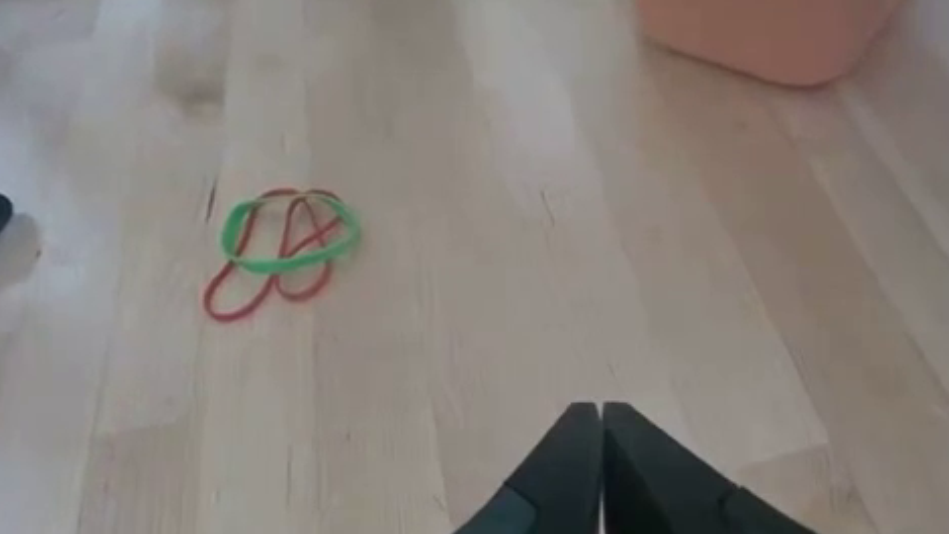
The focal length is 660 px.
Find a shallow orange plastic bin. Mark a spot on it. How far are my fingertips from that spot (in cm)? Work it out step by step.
Where the fingertips would meet: pixel (598, 449), depth ≈ 10.9 cm
Shallow orange plastic bin: pixel (784, 27), depth ≈ 30.5 cm
Ahead = object depth - fingertip depth = 30.5 - 10.9 = 19.6 cm
Right of the fingertips ≈ 10.6 cm
Down from the fingertips ≈ -16.3 cm
Total distance = √(ahead² + right² + down²) = √(19.6² + 10.6² + (-16.3)²) = 27.6 cm
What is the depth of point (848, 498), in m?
0.224
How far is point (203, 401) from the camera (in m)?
0.271
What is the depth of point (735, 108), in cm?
33.1
